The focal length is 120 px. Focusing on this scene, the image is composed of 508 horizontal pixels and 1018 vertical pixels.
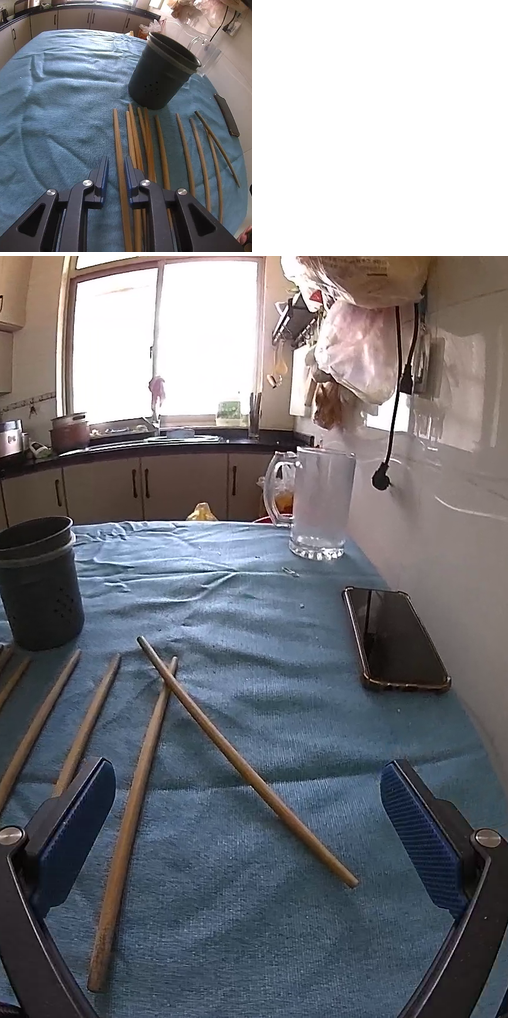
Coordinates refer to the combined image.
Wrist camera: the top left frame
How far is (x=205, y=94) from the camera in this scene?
11.89 inches

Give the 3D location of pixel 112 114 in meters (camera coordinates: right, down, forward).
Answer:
(-0.018, -0.016, 0.161)

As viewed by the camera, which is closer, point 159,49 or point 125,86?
point 159,49

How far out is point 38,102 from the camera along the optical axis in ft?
0.44

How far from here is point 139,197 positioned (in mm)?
69

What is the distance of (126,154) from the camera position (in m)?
0.14

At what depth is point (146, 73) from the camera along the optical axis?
5.62 inches

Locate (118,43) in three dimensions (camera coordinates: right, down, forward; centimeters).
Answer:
(-1.7, -24.7, 29.5)

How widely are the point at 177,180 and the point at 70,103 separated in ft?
0.59

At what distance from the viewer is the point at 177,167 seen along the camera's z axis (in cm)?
15.0

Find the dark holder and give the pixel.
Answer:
[158,77]

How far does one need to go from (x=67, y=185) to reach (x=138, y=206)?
77 mm

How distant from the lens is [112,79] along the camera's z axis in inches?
7.79

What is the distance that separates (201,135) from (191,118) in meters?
0.04

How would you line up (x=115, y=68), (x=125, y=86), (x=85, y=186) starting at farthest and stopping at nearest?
(x=115, y=68)
(x=125, y=86)
(x=85, y=186)

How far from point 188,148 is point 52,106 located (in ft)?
0.69

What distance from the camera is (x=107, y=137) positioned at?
0.14 meters

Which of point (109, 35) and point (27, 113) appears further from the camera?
point (109, 35)
